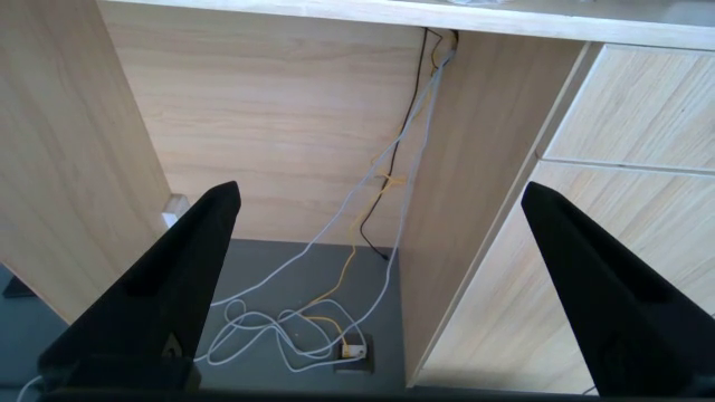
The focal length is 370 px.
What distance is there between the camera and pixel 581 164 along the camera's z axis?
15.64 inches

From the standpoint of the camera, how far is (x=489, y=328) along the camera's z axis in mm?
685

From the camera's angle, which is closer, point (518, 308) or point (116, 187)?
point (518, 308)

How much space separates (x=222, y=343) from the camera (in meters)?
1.038

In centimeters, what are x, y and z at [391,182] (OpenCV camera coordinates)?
(9.0, -8.5, 104.3)

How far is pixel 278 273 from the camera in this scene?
116.9cm

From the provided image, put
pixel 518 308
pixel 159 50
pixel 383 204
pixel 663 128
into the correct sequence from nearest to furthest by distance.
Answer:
pixel 663 128 → pixel 518 308 → pixel 159 50 → pixel 383 204

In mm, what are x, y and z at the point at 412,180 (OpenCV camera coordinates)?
(147, -91, 1035)

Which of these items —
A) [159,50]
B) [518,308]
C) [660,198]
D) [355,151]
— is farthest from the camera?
[355,151]

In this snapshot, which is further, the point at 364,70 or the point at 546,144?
the point at 364,70

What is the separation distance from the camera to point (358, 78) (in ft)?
2.739

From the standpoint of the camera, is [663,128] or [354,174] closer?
[663,128]

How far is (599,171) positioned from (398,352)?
0.785 m

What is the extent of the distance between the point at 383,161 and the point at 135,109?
61.6 centimetres

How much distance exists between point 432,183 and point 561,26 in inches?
21.03

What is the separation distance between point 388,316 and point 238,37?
0.812 meters

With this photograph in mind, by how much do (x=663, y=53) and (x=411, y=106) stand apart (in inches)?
23.09

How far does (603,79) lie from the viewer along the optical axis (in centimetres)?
33.0

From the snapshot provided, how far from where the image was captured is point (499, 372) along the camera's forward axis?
834 mm

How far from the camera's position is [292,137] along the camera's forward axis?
954 mm

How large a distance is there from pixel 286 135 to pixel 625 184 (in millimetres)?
732

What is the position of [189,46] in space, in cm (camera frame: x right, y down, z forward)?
(-36.1, -35.6, 79.5)

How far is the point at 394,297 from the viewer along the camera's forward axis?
3.730ft
